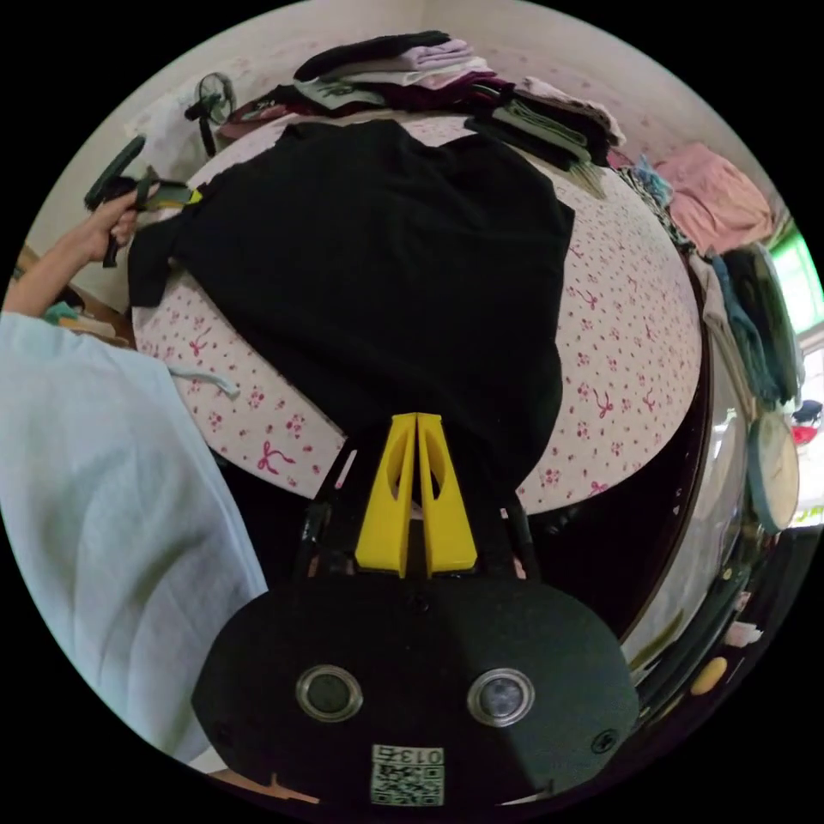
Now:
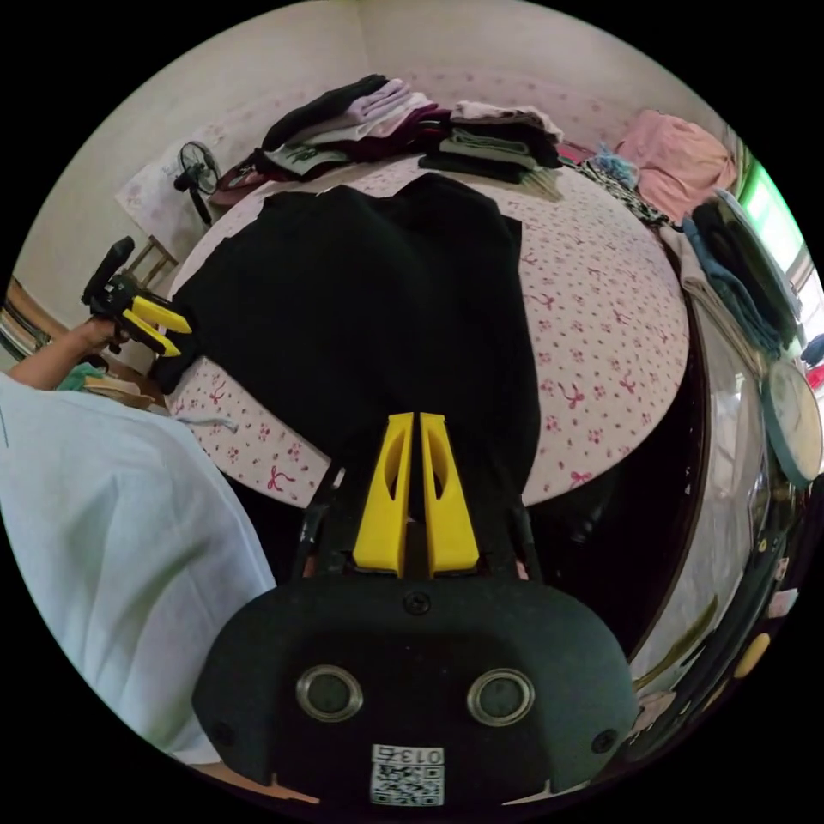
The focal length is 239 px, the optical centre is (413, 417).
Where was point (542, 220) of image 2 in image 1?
[588, 214]
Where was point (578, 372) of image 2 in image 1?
[611, 381]
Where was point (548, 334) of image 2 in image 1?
[589, 335]
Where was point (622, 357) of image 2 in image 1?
[648, 374]
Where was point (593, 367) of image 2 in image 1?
[624, 379]
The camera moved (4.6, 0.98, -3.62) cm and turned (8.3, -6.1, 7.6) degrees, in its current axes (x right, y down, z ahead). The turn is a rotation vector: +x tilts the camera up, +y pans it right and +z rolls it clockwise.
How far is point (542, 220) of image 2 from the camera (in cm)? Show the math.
In image 1: (588, 214)
Lens distortion: too large to triangulate
Depth by eye ≈ 30.0 cm
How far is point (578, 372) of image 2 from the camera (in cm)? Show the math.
In image 1: (611, 381)
Lens distortion: too large to triangulate
Depth by eye ≈ 21.7 cm
